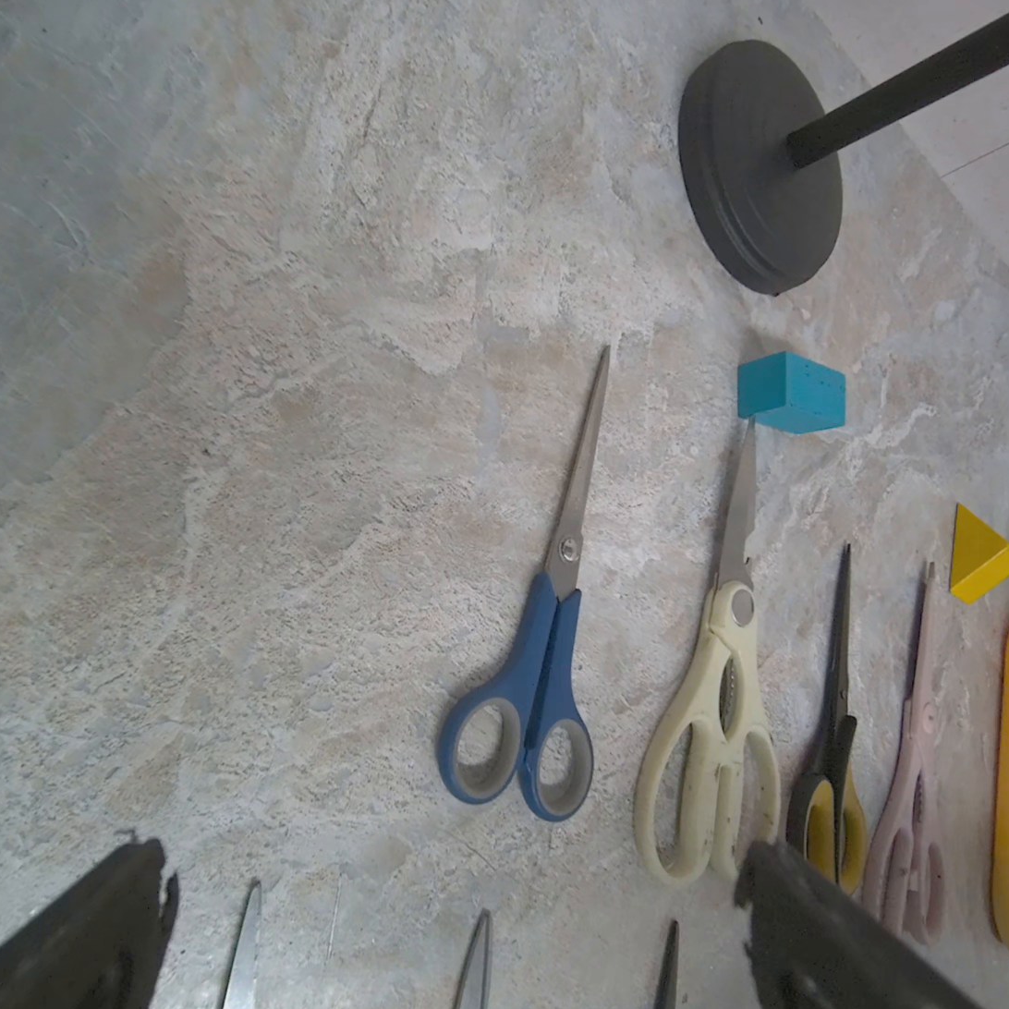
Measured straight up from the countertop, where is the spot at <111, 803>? Roughly 0.000 m.
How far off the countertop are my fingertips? Roughly 0.101 m.
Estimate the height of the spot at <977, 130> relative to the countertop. Roughly 0.025 m.
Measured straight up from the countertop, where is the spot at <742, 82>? Roughly 0.016 m.
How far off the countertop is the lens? Roughly 0.185 m.
